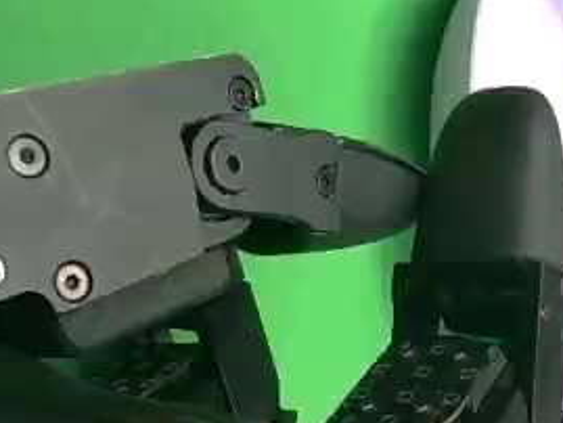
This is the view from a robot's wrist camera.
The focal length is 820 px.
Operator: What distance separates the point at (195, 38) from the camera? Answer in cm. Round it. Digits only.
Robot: 24
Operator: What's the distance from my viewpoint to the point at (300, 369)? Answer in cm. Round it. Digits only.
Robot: 24
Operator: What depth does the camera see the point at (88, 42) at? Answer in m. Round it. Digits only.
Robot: 0.21
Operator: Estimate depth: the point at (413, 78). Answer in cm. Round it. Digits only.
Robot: 32
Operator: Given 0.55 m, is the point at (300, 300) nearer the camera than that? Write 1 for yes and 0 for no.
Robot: 1
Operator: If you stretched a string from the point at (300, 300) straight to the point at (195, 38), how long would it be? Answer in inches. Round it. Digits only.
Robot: 3
